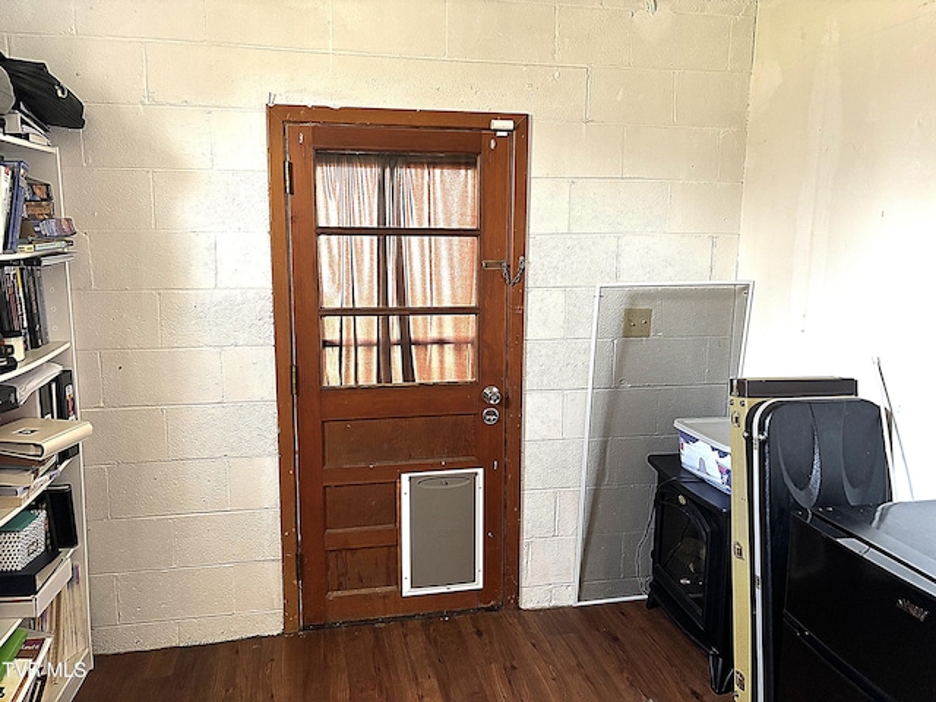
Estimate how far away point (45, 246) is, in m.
2.25
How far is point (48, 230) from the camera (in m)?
2.27
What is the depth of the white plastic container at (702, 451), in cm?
280.7
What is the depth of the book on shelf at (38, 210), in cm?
229.3
